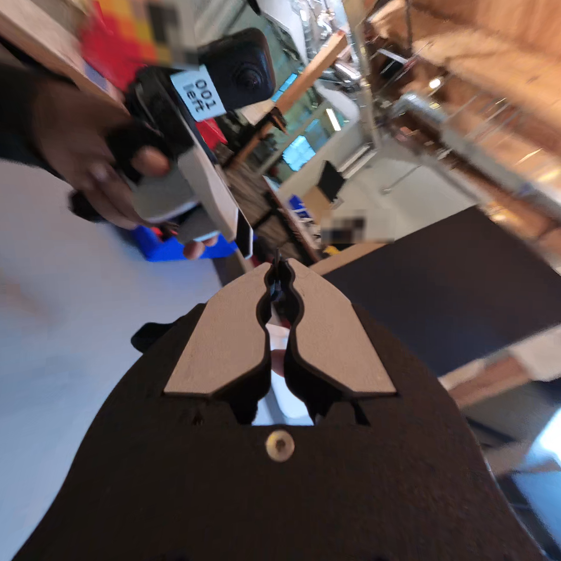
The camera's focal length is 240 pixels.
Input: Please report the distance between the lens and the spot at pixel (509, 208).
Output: Roughly 3.71m
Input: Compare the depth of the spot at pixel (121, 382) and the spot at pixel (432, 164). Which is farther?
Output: The spot at pixel (432, 164)
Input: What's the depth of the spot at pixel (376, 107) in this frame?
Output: Roughly 4.18m
